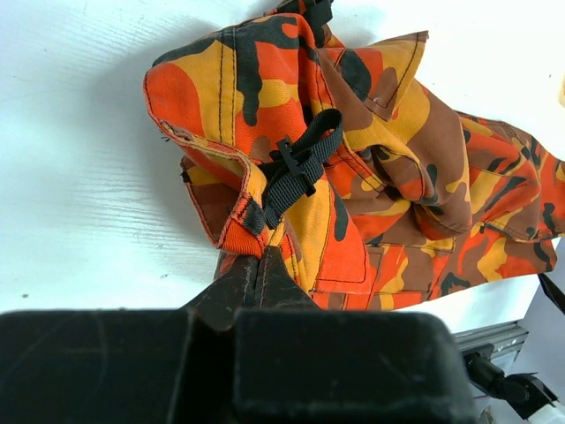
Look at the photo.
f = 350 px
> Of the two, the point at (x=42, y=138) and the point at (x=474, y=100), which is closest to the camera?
the point at (x=42, y=138)
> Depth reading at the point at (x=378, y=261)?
44.7 cm
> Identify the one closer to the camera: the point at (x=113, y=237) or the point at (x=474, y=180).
the point at (x=113, y=237)
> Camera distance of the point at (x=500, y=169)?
43.3 cm
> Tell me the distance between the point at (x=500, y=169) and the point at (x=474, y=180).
3.3 cm
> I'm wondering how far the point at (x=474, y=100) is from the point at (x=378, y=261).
25.3 cm
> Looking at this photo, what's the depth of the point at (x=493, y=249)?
57.2 cm
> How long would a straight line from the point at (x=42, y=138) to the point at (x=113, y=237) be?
8.5 cm
